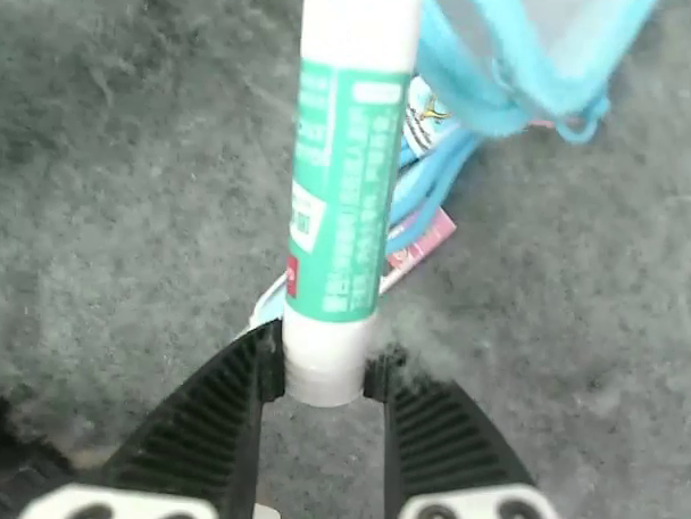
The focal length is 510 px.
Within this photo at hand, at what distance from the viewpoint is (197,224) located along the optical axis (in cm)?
21.4

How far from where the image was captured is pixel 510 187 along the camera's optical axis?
226 mm

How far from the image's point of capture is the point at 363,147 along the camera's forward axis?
0.308ft

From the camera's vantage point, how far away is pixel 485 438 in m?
0.091

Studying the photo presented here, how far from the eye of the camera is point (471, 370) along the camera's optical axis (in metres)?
0.237

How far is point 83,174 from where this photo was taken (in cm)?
20.6

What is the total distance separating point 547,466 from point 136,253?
214 mm

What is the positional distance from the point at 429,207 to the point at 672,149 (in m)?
0.119

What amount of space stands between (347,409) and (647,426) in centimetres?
15.1

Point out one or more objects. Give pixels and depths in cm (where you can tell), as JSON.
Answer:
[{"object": "green printed label", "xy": [341, 202], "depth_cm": 9.8}, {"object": "pouch", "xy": [529, 42]}]

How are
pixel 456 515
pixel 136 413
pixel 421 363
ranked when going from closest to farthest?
pixel 456 515 < pixel 421 363 < pixel 136 413

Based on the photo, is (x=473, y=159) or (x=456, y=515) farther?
(x=473, y=159)

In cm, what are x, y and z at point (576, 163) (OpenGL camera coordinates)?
(10.3, 4.3, -22.7)

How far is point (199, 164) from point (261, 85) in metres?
0.041

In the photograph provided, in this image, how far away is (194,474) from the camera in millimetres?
82

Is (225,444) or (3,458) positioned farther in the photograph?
(3,458)

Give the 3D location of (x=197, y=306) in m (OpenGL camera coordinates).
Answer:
(-0.063, -0.020, -0.220)

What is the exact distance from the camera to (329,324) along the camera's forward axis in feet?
0.361
